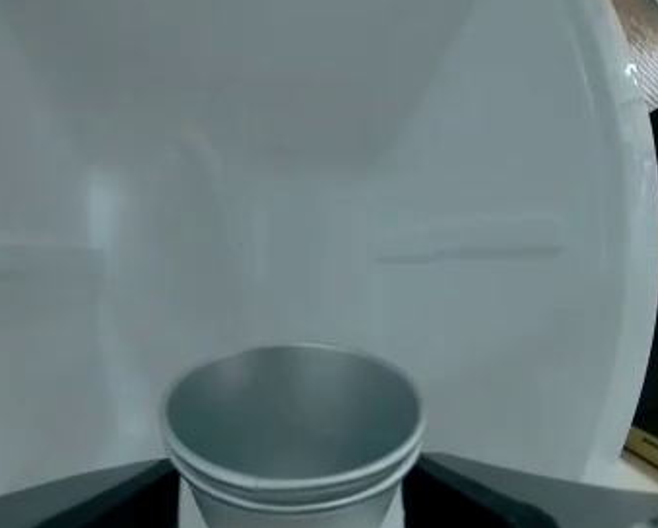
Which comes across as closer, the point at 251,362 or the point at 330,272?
the point at 251,362

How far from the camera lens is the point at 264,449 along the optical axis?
0.10 m

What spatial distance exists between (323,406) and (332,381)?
1.2cm

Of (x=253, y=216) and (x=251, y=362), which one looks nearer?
(x=251, y=362)

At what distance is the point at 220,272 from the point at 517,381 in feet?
1.02

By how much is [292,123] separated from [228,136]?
0.210 ft

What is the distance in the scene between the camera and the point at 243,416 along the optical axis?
0.10m

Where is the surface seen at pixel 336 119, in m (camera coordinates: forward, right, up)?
(0.278, 0.010, 0.141)

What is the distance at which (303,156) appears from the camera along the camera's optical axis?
11.27 inches

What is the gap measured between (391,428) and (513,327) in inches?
8.27

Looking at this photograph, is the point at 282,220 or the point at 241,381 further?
the point at 282,220

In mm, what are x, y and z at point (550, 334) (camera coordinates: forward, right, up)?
(255, 218, -61)

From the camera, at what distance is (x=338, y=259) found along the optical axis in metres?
0.29

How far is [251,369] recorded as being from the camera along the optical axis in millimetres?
106

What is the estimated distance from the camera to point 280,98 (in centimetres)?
27.0

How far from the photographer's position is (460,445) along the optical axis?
251 millimetres

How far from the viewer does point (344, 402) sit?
111mm

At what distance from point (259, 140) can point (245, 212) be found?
0.236 ft

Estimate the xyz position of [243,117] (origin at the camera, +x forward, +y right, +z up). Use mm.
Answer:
(266, -78, 144)

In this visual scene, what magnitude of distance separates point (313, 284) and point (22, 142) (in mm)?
349

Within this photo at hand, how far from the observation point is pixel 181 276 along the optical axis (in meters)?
0.27
